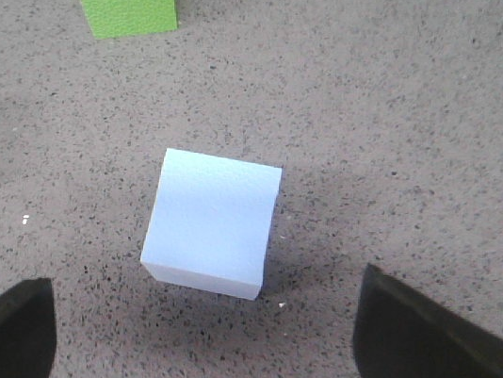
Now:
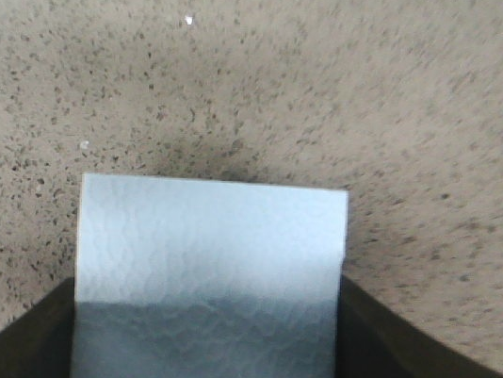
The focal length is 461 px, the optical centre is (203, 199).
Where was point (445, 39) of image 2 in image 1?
[381, 74]
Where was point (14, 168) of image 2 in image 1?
[104, 173]
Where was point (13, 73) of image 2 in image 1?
[103, 117]
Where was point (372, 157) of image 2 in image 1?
[339, 150]
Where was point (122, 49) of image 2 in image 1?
[169, 98]
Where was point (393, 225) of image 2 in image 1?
[358, 193]
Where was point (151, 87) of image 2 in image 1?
[188, 119]
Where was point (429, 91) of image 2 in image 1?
[374, 107]
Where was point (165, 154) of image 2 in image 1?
hidden
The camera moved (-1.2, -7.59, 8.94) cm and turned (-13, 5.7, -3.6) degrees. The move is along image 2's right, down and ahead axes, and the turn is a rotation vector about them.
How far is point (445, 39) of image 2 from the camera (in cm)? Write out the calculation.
Same point in image 1: (381, 74)
Lens distortion: small
Corrected for the turn = (381, 74) rotated by (13, -5.7, 3.6) degrees = (354, -30)
Parallax in x = 354 − 445 = -91 px
Pixels from centre = 354 − 203 = 151 px
Depth = (focal length × move right − pixels from centre × move ahead) / parallax = (461 × (-1.2) − 151 × 8.94) / (-91) = (-553.2 − 1349.94) / (-91) = -1903.14 / (-91) = 20.9 cm
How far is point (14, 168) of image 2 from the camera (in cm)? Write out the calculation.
Same point in image 1: (104, 173)
Lens distortion: small
Corrected for the turn = (104, 173) rotated by (13, -5.7, 3.6) degrees = (55, 54)
Parallax in y = 54 − 168 = -114 px
Pixels from centre = 54 − 199 = -145 px
Depth = (focal length × move down − pixels from centre × move ahead) / parallax = (461 × (-7.59) − (-145) × 8.94) / (-114) = (-3498.99 − (-1296.3)) / (-114) = -2202.69 / (-114) = 19.3 cm
